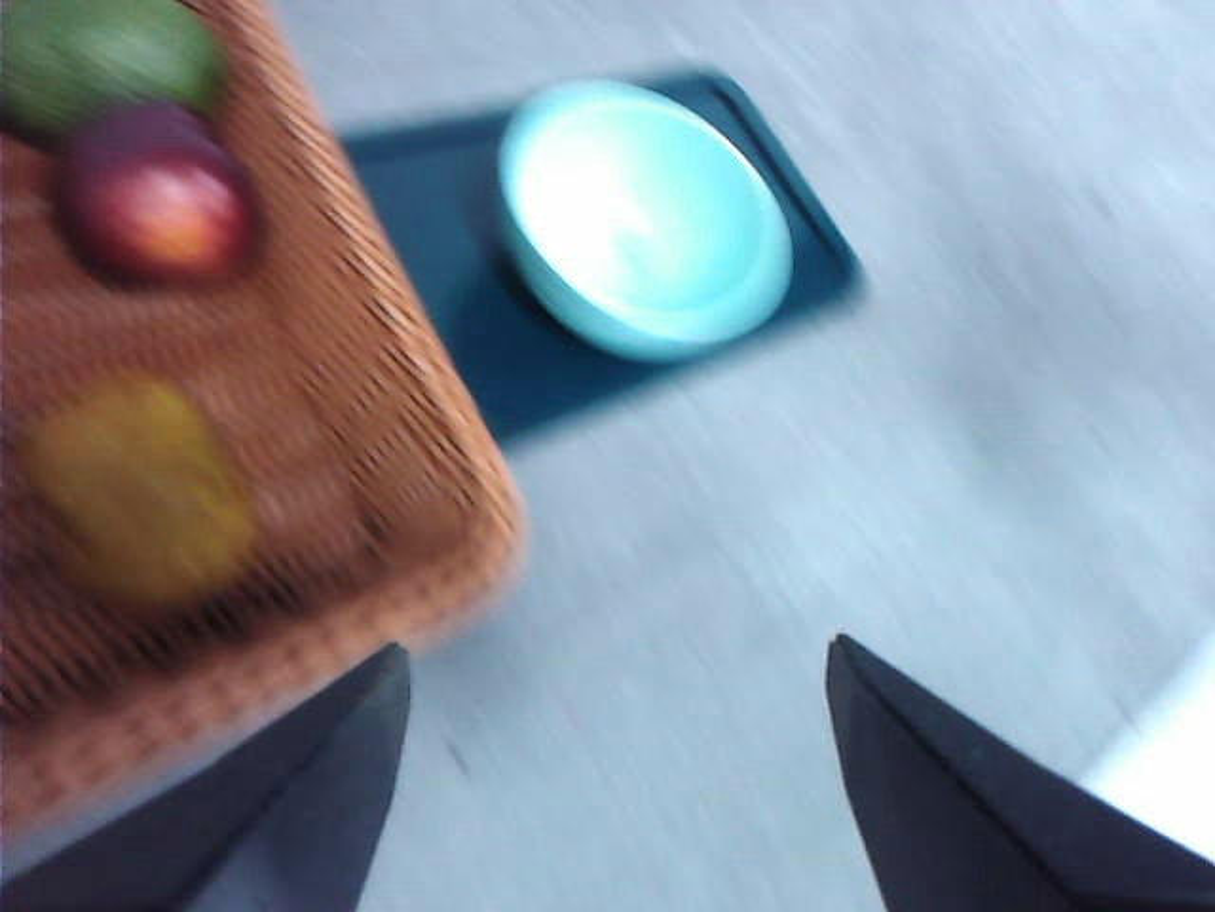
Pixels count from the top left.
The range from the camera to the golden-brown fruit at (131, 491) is 24.4 centimeters.
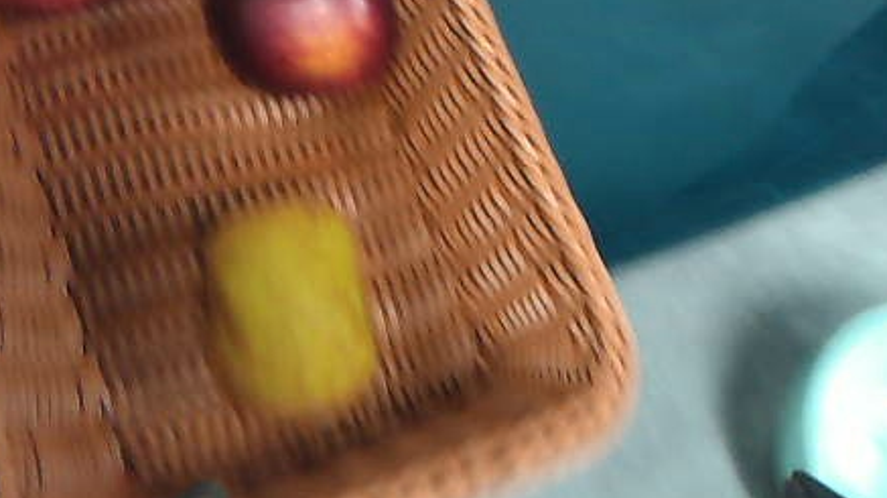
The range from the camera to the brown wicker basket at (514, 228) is 32.5 centimeters.
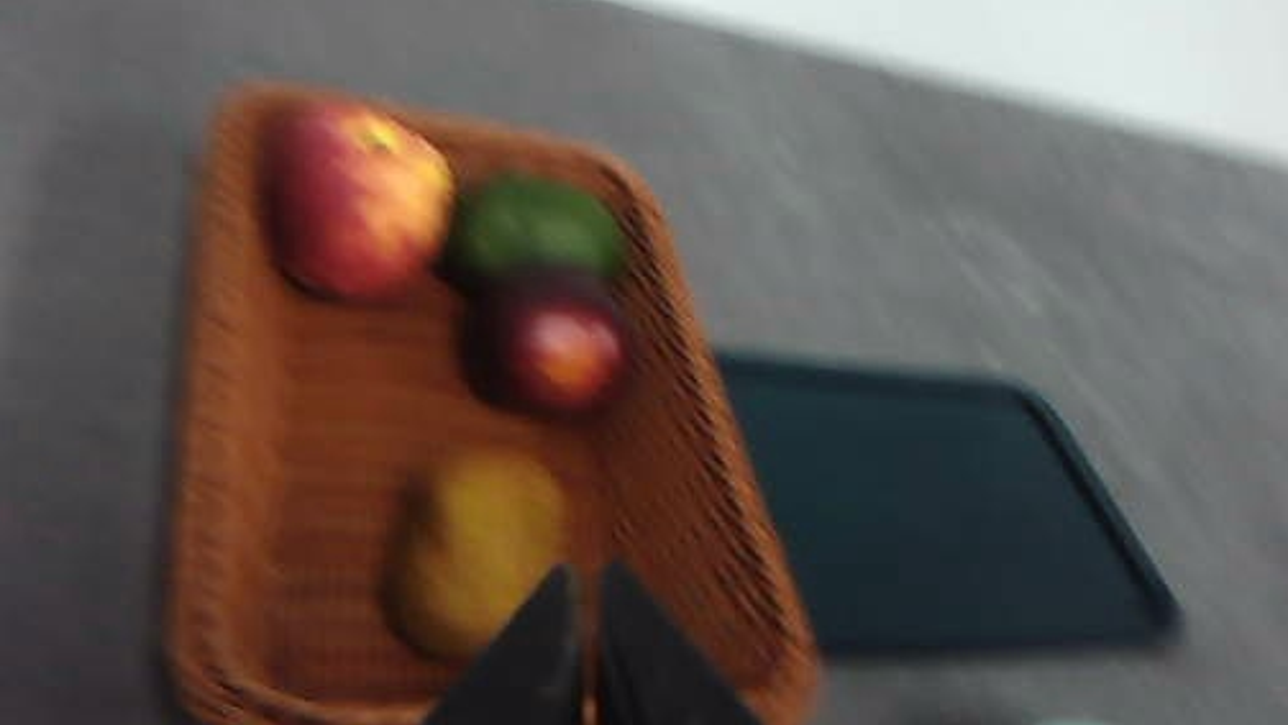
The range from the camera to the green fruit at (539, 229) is 48.0 centimeters.
